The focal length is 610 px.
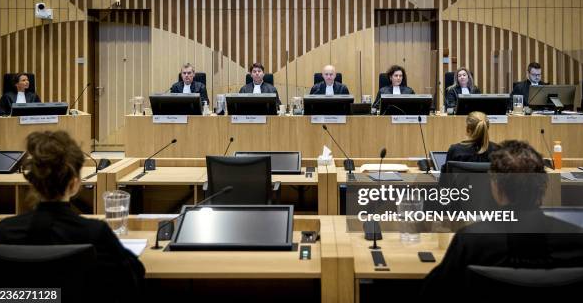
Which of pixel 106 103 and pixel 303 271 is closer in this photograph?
pixel 303 271

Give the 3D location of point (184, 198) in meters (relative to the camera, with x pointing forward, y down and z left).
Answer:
(4.65, 0.36, 0.82)

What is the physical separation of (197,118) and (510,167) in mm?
3575

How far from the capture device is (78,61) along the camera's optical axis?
352 inches

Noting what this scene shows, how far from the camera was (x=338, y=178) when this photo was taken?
13.4 ft

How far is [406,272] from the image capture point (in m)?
2.05

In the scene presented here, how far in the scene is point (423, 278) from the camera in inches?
79.9

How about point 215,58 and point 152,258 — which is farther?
point 215,58

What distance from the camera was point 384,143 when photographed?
5.07m

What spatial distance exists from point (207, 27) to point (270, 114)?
14.2 feet

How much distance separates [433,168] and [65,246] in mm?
3276

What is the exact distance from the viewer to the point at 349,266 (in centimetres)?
204

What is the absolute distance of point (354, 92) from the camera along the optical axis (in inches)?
357

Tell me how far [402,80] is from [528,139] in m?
2.17

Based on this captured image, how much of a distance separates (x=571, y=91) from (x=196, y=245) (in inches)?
188

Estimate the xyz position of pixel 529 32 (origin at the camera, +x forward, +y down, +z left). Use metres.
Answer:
(8.90, -1.74, -3.48)

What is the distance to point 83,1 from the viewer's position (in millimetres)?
8922

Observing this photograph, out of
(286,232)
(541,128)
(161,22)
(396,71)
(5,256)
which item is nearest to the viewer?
(5,256)

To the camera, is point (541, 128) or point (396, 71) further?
point (396, 71)

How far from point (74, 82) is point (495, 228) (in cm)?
827

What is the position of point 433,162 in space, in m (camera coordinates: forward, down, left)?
(4.51, 0.08, -1.05)

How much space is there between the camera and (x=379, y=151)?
504 cm

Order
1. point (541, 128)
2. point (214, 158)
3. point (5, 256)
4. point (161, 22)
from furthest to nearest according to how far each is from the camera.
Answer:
point (161, 22), point (541, 128), point (214, 158), point (5, 256)
